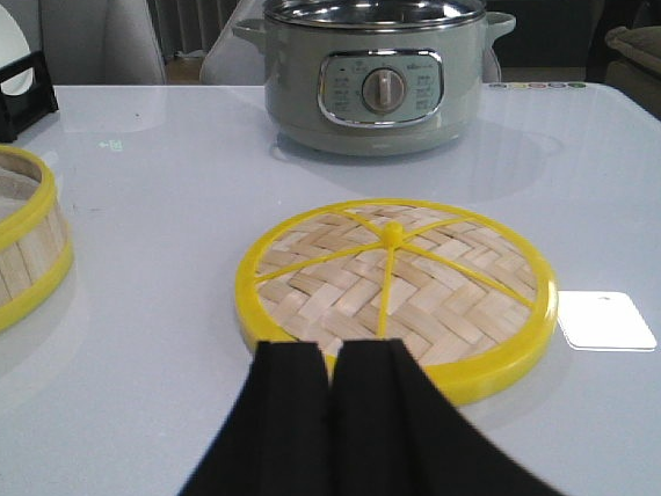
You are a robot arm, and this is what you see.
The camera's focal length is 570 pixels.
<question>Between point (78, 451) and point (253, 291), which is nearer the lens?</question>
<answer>I'd say point (78, 451).</answer>
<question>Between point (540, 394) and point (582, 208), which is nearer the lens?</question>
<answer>I'd say point (540, 394).</answer>
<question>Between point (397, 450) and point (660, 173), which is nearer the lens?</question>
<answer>I'd say point (397, 450).</answer>
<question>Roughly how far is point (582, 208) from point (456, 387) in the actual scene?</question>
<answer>About 28.2 centimeters, straight-line.</answer>
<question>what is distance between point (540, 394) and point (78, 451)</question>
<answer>Best guess: 25.4 centimeters.</answer>
